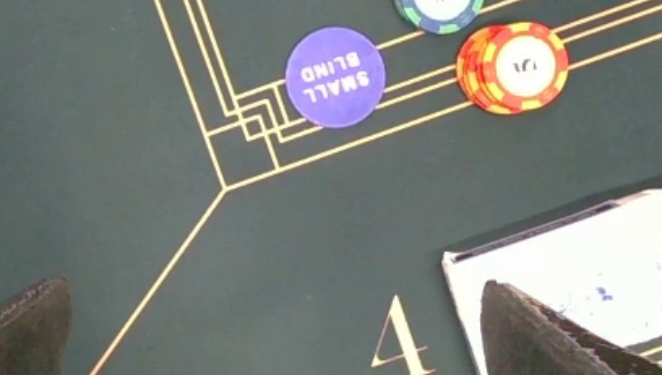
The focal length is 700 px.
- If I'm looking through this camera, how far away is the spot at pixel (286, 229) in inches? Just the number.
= 13.5
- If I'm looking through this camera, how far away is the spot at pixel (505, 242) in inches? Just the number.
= 13.3
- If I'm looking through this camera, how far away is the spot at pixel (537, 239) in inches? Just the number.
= 13.0
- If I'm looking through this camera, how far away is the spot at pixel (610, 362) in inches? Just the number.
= 3.9
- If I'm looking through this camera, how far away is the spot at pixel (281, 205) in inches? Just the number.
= 13.4
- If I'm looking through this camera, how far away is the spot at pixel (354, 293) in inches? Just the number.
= 13.7
